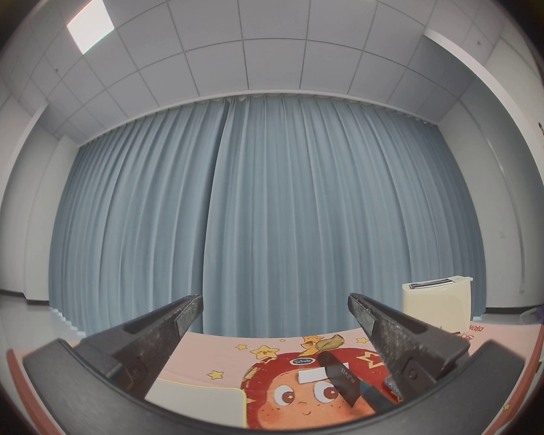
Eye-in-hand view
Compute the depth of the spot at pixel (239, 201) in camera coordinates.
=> 114.6 centimeters
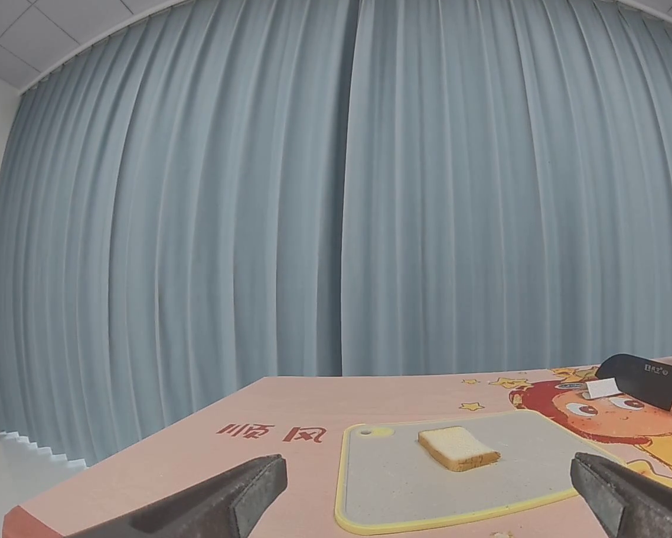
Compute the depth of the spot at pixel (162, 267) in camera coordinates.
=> 140.6 centimeters
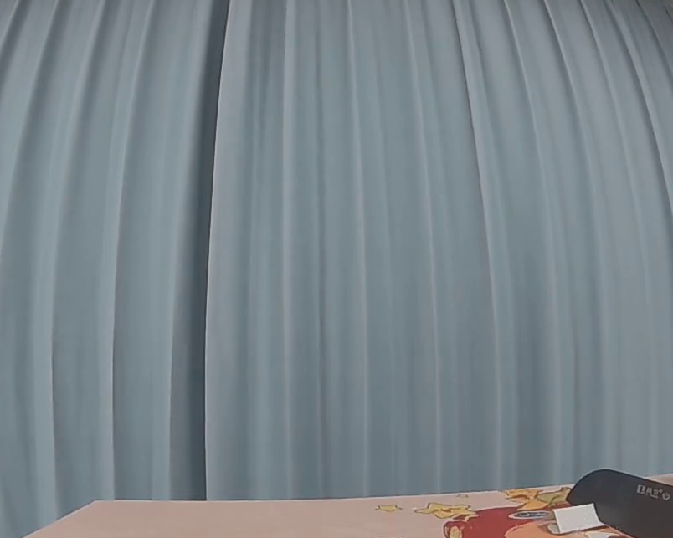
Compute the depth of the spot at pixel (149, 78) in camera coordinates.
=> 139.0 centimeters
